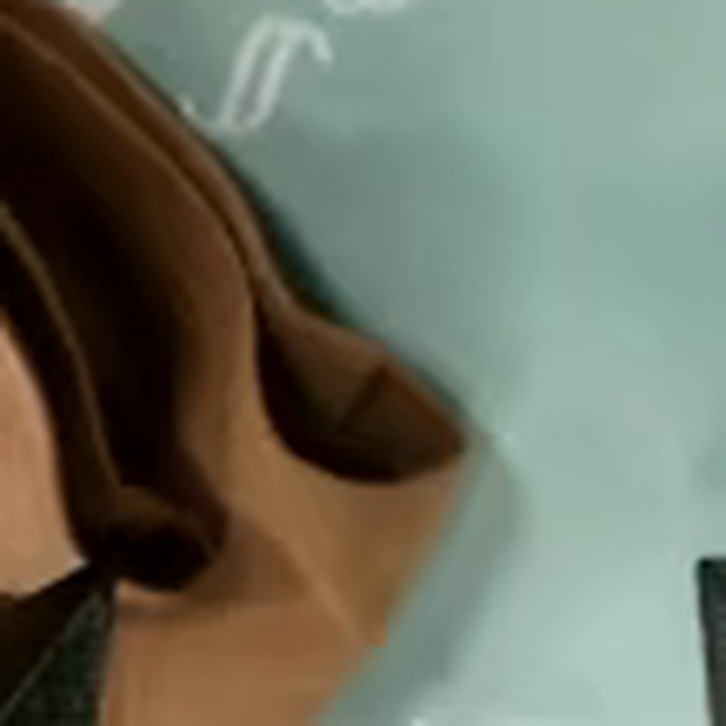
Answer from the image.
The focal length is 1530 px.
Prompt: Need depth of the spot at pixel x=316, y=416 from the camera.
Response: About 21.7 centimetres.

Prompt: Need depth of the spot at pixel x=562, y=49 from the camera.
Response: About 16.8 centimetres.

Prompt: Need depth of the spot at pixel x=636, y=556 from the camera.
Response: About 19.9 centimetres.

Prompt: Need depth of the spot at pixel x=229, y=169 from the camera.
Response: About 21.5 centimetres.

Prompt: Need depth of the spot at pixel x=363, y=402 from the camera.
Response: About 21.2 centimetres.

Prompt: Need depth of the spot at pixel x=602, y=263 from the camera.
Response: About 17.8 centimetres.

